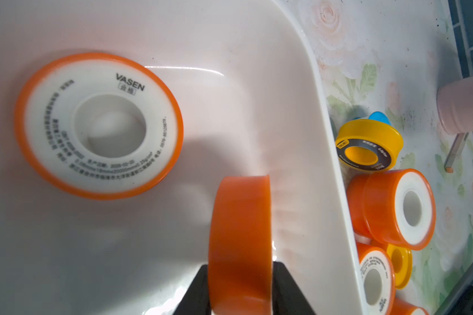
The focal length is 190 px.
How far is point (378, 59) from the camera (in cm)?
26.9
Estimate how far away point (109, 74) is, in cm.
9.6
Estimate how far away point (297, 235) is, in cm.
14.1
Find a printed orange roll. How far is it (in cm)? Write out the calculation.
Pixel: (239, 242)
Endpoints: (209, 245), (271, 245)
Apparent size = 271 - 209 = 62 px
True size: about 2.4 cm
Distance from the camera = focal length * true size / apparent size = 190 * 2.4 / 62 = 7.4 cm
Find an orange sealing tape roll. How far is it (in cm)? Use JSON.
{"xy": [375, 266], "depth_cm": 19.3}
